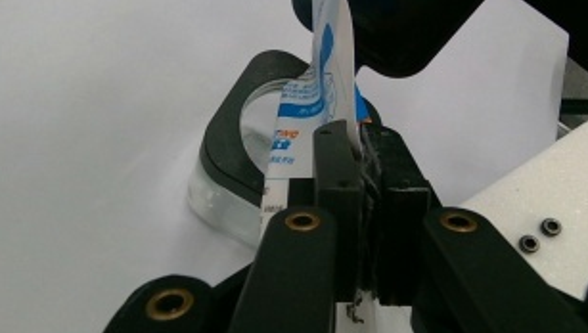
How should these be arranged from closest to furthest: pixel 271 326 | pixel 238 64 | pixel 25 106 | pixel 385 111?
1. pixel 271 326
2. pixel 25 106
3. pixel 238 64
4. pixel 385 111

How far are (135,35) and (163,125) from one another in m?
0.068

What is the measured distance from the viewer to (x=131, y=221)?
230 millimetres

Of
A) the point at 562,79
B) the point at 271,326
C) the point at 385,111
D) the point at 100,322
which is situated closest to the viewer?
the point at 271,326

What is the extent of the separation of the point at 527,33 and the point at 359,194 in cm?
43.1

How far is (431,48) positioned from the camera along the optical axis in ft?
0.606

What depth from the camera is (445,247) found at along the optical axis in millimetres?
69

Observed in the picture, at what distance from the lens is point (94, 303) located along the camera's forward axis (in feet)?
0.692

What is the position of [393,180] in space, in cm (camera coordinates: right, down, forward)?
(2.0, 0.3, 8.4)

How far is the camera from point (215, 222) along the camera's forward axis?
0.769 ft

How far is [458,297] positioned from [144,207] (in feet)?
0.668

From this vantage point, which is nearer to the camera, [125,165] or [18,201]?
[18,201]

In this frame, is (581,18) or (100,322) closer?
(100,322)

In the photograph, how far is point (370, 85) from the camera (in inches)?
12.70

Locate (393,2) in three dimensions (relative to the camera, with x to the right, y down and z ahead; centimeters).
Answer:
(4.4, -7.2, 17.7)

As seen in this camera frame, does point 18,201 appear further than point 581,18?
No

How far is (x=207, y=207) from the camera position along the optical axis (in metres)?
0.227

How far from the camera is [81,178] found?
23.0cm

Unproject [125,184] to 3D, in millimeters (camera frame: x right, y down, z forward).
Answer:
(-94, 10, 236)

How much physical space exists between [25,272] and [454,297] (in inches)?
8.36

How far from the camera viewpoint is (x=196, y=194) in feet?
0.763

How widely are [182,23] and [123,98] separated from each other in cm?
7.2

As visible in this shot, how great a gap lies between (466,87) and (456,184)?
9.9cm
